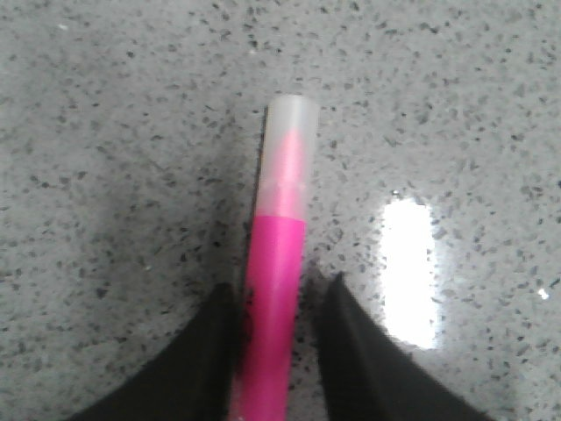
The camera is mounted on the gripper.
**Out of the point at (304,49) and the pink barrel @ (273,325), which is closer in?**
pink barrel @ (273,325)

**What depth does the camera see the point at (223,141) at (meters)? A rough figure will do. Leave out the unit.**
0.13

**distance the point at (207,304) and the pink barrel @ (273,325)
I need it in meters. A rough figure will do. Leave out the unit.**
0.02

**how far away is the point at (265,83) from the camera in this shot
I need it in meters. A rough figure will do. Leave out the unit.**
0.13

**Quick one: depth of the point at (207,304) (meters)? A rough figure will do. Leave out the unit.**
0.10

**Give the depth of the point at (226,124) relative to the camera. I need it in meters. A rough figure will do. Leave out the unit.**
0.13

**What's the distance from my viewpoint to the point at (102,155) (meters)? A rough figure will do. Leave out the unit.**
0.13

